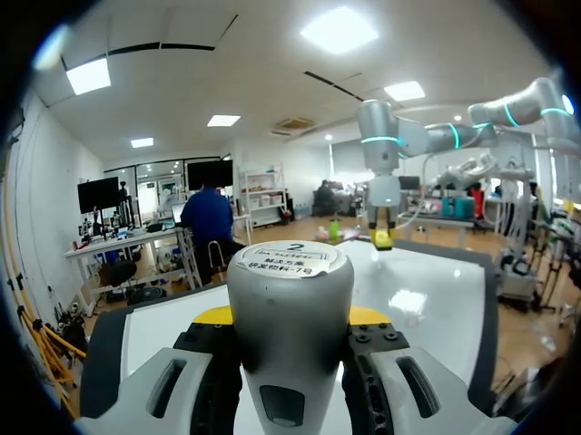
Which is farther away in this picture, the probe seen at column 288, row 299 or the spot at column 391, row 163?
The spot at column 391, row 163 sits farther back.
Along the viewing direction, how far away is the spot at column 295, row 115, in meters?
Around 3.667 meters.
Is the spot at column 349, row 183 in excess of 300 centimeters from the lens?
yes
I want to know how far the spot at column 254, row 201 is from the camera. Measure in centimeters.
499.8 centimeters, roughly.
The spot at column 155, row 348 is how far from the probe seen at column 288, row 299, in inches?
The distance is about 14.8 inches.
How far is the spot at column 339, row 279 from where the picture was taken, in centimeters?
I'd say 7.1 centimeters.
